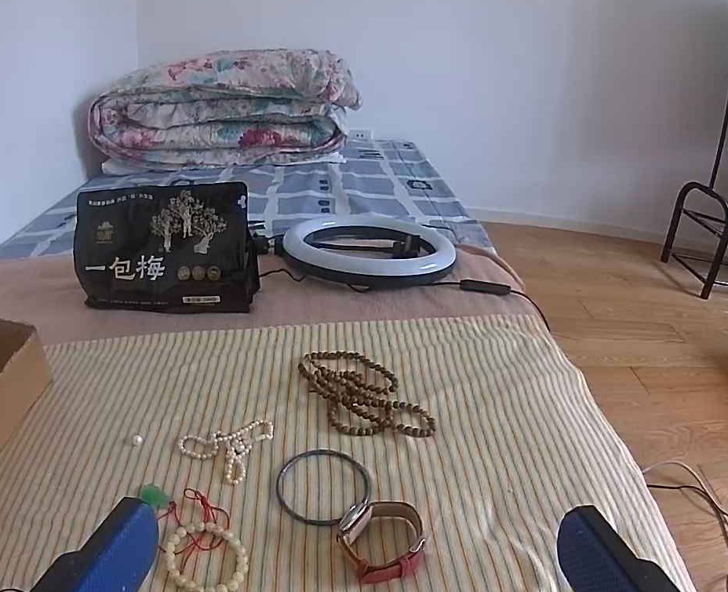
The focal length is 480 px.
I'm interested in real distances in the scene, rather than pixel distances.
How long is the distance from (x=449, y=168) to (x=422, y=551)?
1.679 meters

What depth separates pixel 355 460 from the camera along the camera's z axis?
14.30 inches

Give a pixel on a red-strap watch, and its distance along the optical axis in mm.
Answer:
(382, 539), 304 mm

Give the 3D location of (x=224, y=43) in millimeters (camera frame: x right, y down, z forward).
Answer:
(-483, -919, 1515)

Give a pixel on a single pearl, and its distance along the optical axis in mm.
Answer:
(136,440), 361 mm

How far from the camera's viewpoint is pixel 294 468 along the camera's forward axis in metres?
0.357

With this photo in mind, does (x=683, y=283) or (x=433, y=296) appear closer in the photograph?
(x=433, y=296)

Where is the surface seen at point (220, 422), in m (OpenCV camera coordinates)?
(-0.125, 0.107, 0.395)

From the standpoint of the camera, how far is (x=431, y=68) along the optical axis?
1.617 metres

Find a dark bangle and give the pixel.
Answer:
(323, 488)

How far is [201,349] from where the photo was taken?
0.489 m

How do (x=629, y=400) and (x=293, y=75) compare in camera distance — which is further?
(x=293, y=75)

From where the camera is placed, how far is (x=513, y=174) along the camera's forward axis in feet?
5.969

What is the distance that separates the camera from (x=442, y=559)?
0.289 m

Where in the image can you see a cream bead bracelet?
(205, 559)

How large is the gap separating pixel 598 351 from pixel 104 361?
1107 millimetres

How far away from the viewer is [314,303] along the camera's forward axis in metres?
0.590

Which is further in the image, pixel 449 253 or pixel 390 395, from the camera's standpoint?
pixel 449 253

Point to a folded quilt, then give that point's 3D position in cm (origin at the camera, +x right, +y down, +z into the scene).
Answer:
[225,110], at (-36.4, -50.8, 119.8)

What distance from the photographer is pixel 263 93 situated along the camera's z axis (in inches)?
45.96

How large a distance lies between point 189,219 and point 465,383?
35.9 centimetres

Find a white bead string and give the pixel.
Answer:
(229,441)

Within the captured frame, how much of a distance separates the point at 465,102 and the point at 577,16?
0.600 m
